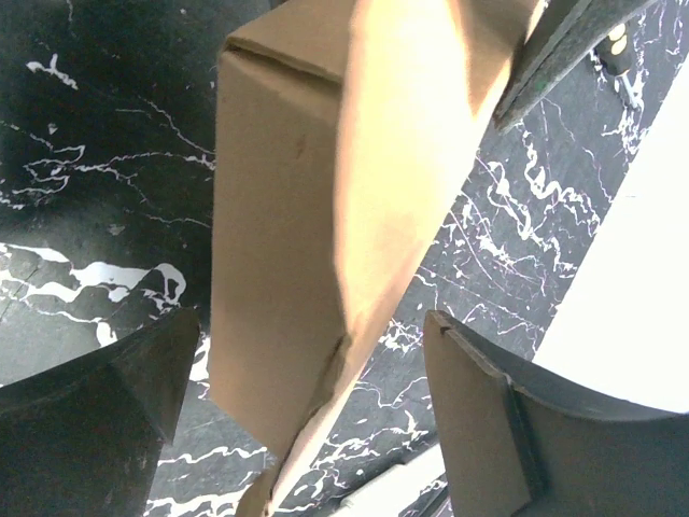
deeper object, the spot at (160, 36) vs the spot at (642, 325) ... the spot at (642, 325)
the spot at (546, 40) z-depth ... 0.10 metres
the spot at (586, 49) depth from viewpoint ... 0.10 metres
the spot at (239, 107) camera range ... 0.10 metres
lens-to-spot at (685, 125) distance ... 0.55 metres
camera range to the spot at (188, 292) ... 0.23 metres
